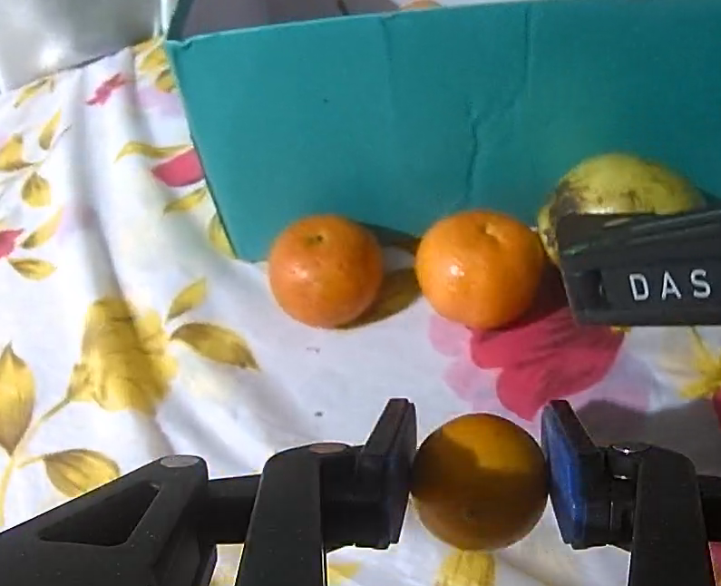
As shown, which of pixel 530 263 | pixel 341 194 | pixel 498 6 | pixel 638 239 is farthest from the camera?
pixel 341 194

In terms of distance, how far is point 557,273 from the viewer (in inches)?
10.38

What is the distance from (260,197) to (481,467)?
17.2cm

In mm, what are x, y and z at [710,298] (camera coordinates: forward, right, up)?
(127, 72, -2)

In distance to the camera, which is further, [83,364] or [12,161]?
[12,161]

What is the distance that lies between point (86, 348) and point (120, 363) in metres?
0.022

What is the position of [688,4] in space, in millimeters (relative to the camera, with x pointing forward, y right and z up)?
(201, 112, 101)

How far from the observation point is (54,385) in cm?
26.7

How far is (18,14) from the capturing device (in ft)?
1.330

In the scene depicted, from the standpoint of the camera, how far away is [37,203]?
352 mm

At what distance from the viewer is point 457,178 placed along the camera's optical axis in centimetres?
25.9

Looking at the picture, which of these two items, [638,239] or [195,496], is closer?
[195,496]

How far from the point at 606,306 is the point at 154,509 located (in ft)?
0.367

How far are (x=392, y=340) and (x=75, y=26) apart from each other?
13.68 inches

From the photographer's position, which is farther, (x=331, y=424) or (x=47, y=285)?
(x=47, y=285)

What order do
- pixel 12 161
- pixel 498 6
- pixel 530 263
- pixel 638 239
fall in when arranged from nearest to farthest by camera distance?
pixel 638 239 → pixel 498 6 → pixel 530 263 → pixel 12 161

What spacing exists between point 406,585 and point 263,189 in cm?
15.5

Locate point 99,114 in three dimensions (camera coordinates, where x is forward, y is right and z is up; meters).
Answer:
(0.401, -0.170, 0.109)

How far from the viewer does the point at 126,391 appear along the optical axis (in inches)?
10.08

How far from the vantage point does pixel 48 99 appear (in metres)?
0.432

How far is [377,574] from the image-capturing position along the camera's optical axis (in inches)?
7.80

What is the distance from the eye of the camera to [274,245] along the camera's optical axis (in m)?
0.258

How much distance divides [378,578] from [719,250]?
140mm
